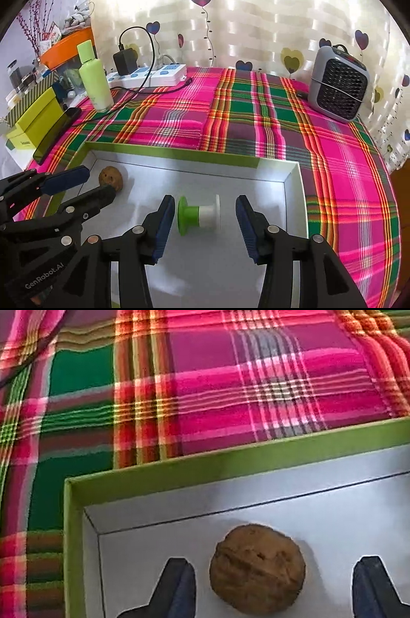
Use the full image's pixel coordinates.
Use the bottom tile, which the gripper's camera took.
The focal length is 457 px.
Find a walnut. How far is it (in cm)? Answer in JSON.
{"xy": [257, 569], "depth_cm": 13.2}
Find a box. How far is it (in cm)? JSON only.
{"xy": [199, 473], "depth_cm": 14.8}
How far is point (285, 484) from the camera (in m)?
0.16
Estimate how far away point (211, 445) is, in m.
0.19
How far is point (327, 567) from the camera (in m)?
0.15
